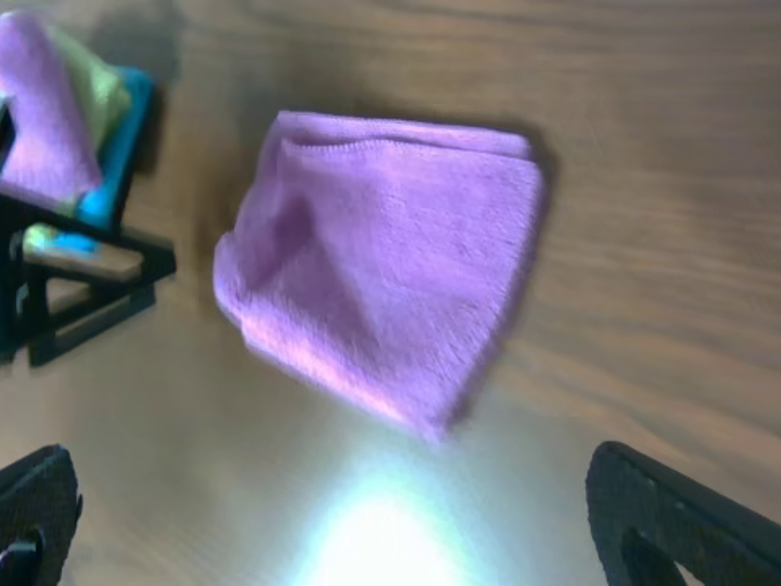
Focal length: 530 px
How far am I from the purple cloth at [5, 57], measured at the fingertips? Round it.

approximately 39 cm

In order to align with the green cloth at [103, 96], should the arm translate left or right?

left

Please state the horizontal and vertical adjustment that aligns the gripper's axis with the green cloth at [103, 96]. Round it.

left by 17 cm; up by 4 cm

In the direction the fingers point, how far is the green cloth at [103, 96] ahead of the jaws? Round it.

approximately 34 cm

